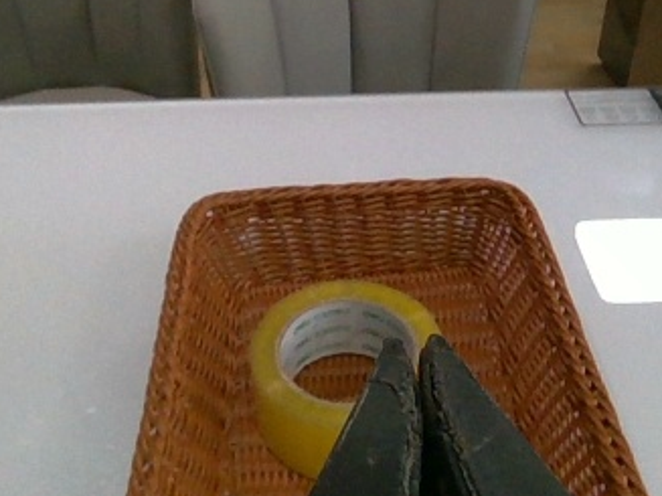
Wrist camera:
Depth-wise, which is further back, the tape @ <308, 361> or the basket @ <209, 492>? Answer in JSON. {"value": "tape"}
Which of these two is further from the camera: point <511, 1>, point <274, 446>? Answer in JSON. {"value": "point <511, 1>"}
Is the gap between the camera and point <61, 470> smaller than 20 cm? Answer in JSON. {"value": false}
Depth reading at point <407, 274>? Give it in centimeters. Answer in JSON. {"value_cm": 58.9}
Distance of point <203, 211> relative to the basket @ <209, 492>? Give it in centimeters. Answer in JSON. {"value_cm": 19.7}
Give the depth of point <164, 264> relative to the camera. Give it in centimeters. Answer in JSON. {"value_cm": 62.6}
Judge whether point <466, 191> lies more than 30 cm away from the camera. Answer in JSON. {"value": true}
